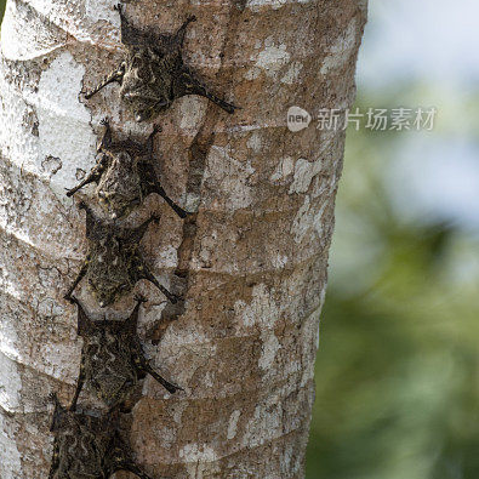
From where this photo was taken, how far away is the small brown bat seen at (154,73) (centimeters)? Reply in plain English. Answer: Estimated at 60.2 cm.
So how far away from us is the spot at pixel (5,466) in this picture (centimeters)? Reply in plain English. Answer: 66.9 cm, roughly.
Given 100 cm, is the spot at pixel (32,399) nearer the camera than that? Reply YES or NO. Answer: YES
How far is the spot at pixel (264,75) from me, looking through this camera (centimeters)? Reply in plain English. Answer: Roughly 61.9 cm.
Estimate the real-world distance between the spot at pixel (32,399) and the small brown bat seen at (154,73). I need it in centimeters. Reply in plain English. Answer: approx 15.8 cm
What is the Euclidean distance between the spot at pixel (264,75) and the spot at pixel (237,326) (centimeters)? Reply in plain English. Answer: Around 11.0 cm.
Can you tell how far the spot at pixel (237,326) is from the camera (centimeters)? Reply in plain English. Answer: Somewhere near 64.4 cm.
